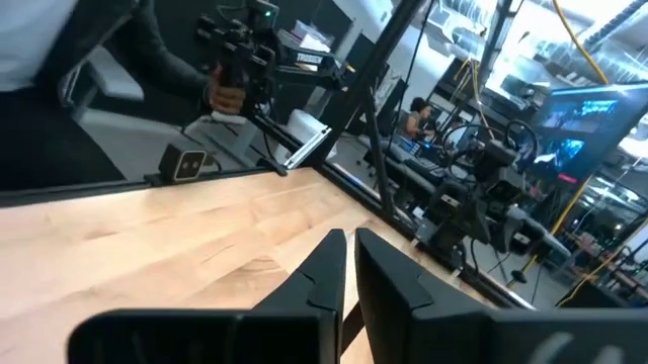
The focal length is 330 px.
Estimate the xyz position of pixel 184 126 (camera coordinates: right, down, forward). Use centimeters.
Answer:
(-123.9, -52.5, 297.0)

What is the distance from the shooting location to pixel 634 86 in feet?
3.15

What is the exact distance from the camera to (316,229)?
21.52 inches

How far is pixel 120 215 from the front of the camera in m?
0.33

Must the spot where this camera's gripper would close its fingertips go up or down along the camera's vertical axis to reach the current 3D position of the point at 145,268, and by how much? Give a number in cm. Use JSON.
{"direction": "down", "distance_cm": 5.5}

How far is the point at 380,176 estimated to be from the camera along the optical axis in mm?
769

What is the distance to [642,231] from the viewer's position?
4169 millimetres

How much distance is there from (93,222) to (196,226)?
10.3 cm

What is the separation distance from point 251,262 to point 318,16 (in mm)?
3506

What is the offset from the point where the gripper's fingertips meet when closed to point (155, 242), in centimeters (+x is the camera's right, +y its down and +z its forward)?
(-17.4, 3.8, 21.2)

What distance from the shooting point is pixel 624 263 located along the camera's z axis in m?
4.26

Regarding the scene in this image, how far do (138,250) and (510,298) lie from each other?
0.78m

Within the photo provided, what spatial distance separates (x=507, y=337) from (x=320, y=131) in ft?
2.54

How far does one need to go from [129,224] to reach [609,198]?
5790mm

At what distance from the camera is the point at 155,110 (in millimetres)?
2640

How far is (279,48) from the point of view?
0.81 metres

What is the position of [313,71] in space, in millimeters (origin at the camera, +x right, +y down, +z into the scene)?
(-22, -311, 900)

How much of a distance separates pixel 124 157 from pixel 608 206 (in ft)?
18.61

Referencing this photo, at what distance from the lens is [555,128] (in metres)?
1.26

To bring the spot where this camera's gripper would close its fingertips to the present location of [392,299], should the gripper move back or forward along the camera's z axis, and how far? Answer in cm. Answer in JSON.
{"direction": "back", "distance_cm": 3.7}

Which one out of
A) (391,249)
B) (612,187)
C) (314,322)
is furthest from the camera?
(612,187)

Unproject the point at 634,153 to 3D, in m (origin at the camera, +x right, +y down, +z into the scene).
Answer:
(4.006, -0.405, 4.167)

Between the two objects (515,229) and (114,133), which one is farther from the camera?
(114,133)

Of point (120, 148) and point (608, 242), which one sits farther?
point (608, 242)

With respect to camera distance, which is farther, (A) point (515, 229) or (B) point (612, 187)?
(B) point (612, 187)

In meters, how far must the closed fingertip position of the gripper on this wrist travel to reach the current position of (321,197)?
0.57

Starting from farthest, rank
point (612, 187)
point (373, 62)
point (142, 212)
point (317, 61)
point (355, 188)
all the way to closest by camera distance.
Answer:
1. point (612, 187)
2. point (317, 61)
3. point (355, 188)
4. point (373, 62)
5. point (142, 212)
